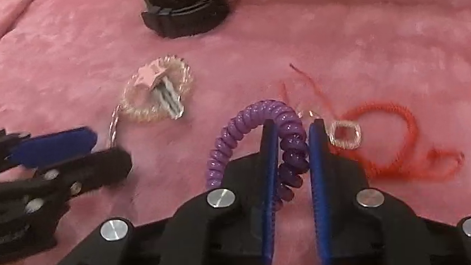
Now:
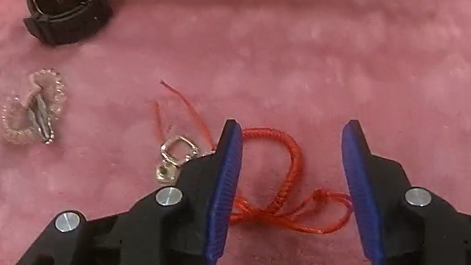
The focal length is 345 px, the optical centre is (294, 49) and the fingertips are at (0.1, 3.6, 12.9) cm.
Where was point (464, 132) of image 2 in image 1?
out of view
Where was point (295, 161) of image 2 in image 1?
[411, 127]
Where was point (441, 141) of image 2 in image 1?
out of view
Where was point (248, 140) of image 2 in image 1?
[368, 113]
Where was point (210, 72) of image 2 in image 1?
[331, 59]
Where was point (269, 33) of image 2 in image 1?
[380, 27]
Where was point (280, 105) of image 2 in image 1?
[395, 85]
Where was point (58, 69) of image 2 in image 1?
[182, 56]
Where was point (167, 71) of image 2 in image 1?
[291, 58]
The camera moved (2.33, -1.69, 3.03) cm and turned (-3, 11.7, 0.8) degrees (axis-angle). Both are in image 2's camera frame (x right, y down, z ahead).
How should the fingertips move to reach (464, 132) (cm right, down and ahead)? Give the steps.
Same point in image 1: out of view, so can't triangulate
Estimated depth ≈ 13.9 cm
Right of the camera ≈ 7.7 cm
Down from the camera ≈ 3.8 cm
Offset = (right, down, depth) − fingertips = (7.7, 3.8, 13.9) − (0.1, 3.6, 12.9) = (7.6, 0.2, 1.0) cm
Would closing now pinch that exact spot? no
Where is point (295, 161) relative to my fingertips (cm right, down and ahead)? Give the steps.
Same point in image 1: (411, 127)
Lens distortion: small
Without the rotation = (411, 127) rotated by (3, -11.7, -0.8) degrees = (337, 104)
Parallax in y = 104 − 161 = -57 px
Pixels from centre = 104 − 49 = 55 px
Depth = (focal length × move down − pixels from centre × move ahead) ÷ parallax = (345 × (-1.69) − 55 × 3.03) ÷ (-57) = (-583.05 − 166.65) ÷ (-57) = -749.7 ÷ (-57) = 13.2 cm
Right of the camera = (x − centre x) × depth ÷ focal length = (295 − 294) × 13.2 ÷ 345 = 0.0 cm
Down from the camera = (y − centre y) × depth ÷ focal length = (161 − 49) × 13.2 ÷ 345 = 4.3 cm
Offset = (right, down, depth) − fingertips = (0.0, 4.3, 13.2) − (0.1, 3.6, 12.9) = (-0.1, 0.7, 0.3) cm
Would closing now pinch that exact spot? yes
